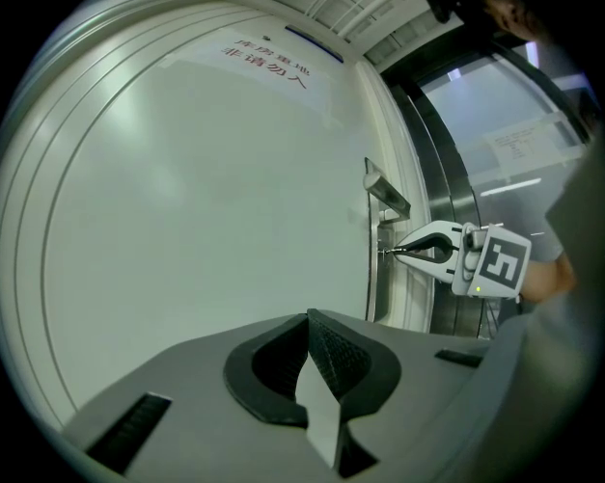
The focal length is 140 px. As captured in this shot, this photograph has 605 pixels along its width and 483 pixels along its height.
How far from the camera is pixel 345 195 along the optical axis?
22.1 cm

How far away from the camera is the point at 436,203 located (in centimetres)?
44.7

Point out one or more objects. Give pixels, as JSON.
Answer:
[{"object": "glass panel", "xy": [478, 103]}]

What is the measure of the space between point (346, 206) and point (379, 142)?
29.6 cm

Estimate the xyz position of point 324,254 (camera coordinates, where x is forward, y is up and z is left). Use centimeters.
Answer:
(18.5, -1.6, -2.9)

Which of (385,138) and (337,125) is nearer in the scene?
(337,125)

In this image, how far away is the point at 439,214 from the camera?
1.427 ft

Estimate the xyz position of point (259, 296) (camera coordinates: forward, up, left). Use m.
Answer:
(0.137, -0.055, 0.043)

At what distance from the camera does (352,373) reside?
0.058 meters

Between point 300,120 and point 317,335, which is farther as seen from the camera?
point 300,120

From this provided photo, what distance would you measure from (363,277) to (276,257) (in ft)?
0.492

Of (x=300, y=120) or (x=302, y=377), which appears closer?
(x=302, y=377)

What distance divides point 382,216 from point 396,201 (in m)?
0.072

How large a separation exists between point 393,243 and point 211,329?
32.2 cm

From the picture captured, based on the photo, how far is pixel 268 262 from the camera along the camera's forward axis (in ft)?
0.479

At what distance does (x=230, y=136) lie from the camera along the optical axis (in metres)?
0.135

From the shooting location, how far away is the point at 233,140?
137 millimetres

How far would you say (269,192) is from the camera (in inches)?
6.10
